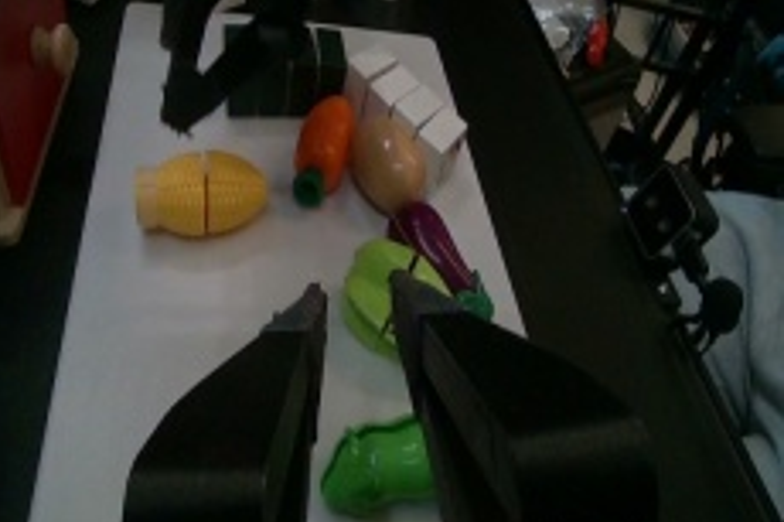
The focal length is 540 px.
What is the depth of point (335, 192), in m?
0.354
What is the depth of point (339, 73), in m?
0.372
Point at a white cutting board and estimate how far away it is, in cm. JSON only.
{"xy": [148, 312], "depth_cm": 28.7}
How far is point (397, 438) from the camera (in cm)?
24.5
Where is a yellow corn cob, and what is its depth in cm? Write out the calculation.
Pixel: (209, 192)
Opposite edges: (138, 192), (264, 192)
Size in the image = 264 - 138 = 126 px
True size ≈ 6.9 cm
Distance from the camera = focal length × true size / size in the image = 540 × 6.9 / 126 = 29.6 cm
